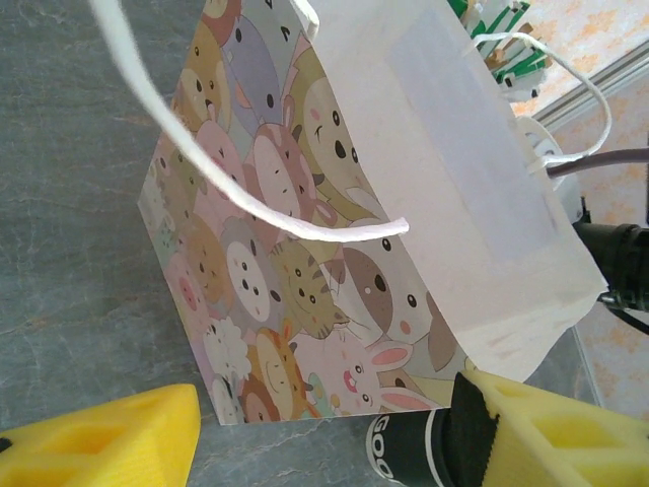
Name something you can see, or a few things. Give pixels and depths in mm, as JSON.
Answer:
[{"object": "white paper bag", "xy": [305, 255], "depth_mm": 176}]

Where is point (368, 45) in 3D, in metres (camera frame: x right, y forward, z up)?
(0.029, 0.236, 0.118)

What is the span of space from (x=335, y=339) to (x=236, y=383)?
0.14 m

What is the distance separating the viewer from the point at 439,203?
23.3 cm

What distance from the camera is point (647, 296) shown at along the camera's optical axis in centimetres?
25.4

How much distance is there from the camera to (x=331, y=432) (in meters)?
0.38

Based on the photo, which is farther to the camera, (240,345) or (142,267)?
(142,267)

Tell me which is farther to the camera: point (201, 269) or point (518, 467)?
point (201, 269)

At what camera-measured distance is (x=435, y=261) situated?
23.1cm

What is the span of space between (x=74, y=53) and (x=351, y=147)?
38.2 cm

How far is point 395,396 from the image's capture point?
0.16 metres

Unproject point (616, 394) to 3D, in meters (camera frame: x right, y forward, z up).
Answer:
(0.531, 0.708, -0.268)

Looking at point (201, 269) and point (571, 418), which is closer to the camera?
point (571, 418)

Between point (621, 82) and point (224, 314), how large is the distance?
904 millimetres

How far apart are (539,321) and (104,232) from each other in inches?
12.91

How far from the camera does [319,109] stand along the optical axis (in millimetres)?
143

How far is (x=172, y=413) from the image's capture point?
81mm

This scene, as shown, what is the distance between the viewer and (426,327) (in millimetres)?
134
